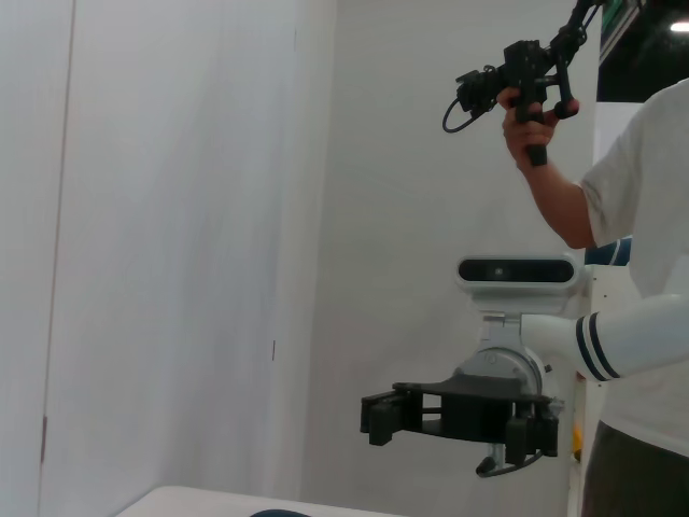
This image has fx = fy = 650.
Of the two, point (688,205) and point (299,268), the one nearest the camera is point (688,205).
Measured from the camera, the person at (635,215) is 103 cm away.
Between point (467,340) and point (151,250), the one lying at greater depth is point (467,340).
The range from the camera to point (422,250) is 154 cm.
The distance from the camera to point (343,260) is 157 cm.
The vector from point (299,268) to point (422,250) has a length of 31 cm.
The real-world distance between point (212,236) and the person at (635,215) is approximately 65 cm.
